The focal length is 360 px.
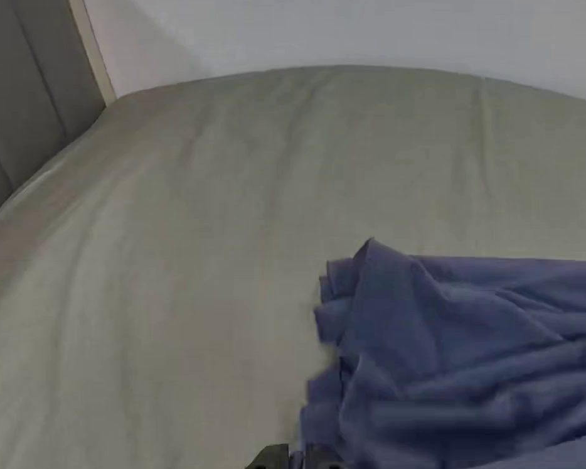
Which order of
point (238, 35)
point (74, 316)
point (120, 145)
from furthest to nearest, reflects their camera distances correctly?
point (238, 35), point (120, 145), point (74, 316)

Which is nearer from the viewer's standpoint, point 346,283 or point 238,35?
point 346,283

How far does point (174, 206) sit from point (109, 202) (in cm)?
9.0

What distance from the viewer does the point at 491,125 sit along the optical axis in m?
0.40

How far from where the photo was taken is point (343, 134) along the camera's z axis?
1.281ft

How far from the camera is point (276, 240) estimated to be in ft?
0.88

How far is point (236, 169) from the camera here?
0.36 m

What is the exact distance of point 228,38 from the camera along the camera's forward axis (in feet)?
2.09

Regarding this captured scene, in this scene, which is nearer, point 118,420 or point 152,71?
point 118,420

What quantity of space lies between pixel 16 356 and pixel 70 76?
58.1cm

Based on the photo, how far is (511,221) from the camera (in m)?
0.26

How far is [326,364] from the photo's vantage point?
0.616 ft

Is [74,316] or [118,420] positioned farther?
[74,316]

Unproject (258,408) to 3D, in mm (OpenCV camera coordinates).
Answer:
(-18, 91, 172)

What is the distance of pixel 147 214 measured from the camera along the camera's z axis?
0.32m

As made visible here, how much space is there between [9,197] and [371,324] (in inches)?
22.52

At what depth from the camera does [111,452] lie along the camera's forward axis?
15.6 cm

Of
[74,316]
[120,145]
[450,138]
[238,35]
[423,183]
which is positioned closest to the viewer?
[74,316]

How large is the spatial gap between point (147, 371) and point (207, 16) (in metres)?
0.66

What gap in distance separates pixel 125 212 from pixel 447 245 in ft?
0.95

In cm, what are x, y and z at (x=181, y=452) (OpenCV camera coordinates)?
(-6.0, 11.1, 15.5)

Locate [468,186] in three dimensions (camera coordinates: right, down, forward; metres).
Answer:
(0.158, -0.048, 0.300)

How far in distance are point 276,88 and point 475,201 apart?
371mm
